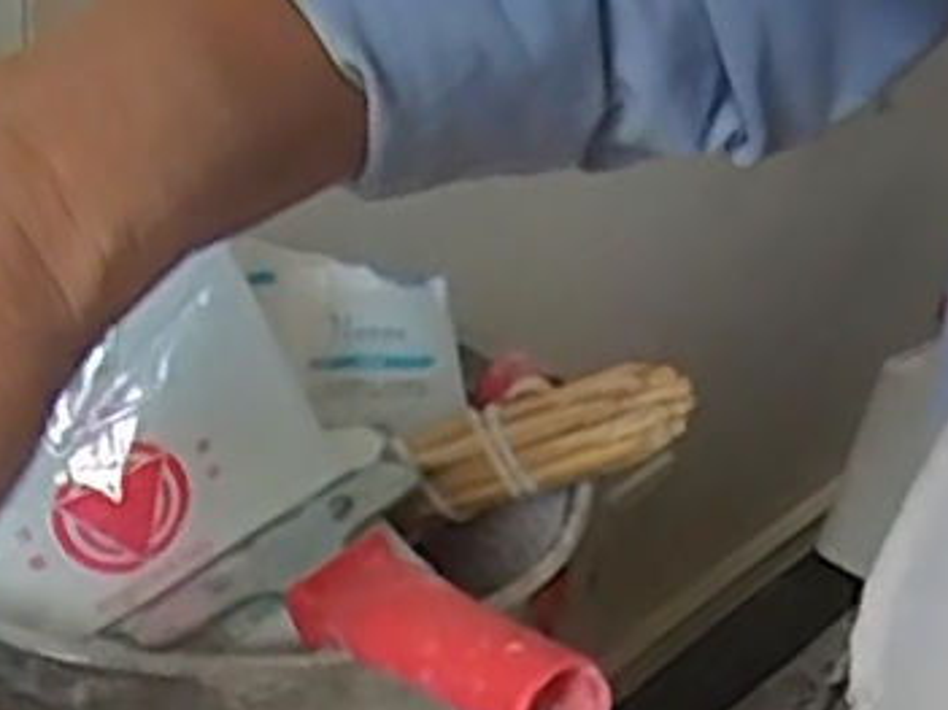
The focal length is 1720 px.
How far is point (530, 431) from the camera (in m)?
0.55
